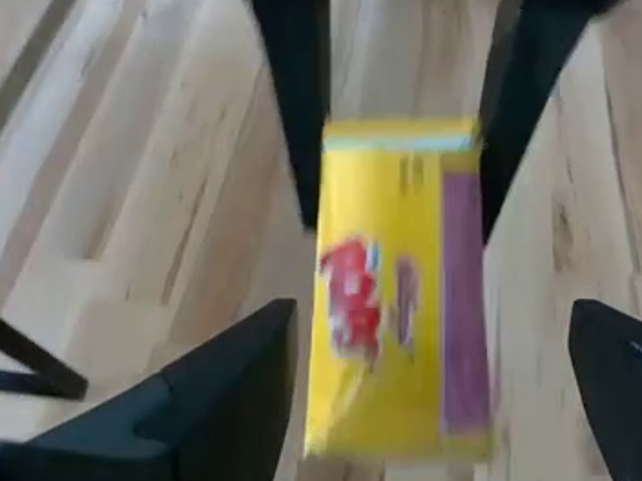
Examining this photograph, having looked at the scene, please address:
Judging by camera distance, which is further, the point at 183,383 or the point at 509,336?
the point at 509,336

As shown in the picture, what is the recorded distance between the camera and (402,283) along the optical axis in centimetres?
11.9

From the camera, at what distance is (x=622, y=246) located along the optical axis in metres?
0.35

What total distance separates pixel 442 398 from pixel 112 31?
1.420ft

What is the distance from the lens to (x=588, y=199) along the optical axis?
14.35 inches

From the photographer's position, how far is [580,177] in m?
0.37

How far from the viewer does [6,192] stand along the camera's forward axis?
1.291 feet

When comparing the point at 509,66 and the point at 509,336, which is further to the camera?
the point at 509,336

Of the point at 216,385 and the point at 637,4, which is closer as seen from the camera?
the point at 216,385

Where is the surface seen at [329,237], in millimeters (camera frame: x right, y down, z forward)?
(2, -1, 125)

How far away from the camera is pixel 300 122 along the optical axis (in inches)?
5.30

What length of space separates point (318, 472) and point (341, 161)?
21.7 cm

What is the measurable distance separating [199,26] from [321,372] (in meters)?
0.40

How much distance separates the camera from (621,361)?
8.3 cm

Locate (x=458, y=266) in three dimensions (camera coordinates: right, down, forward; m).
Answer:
(0.028, 0.005, 0.119)

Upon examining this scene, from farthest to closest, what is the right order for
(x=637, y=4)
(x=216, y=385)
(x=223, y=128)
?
(x=637, y=4) → (x=223, y=128) → (x=216, y=385)

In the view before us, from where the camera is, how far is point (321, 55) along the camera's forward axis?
0.446 ft

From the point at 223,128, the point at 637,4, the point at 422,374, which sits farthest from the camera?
the point at 637,4

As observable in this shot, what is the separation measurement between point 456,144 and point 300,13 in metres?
0.04

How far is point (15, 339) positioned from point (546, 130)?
1.094 ft

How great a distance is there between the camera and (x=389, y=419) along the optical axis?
120 millimetres

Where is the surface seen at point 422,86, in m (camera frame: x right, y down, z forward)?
(0.074, -0.111, 0.419)

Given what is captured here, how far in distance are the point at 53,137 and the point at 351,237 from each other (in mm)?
351
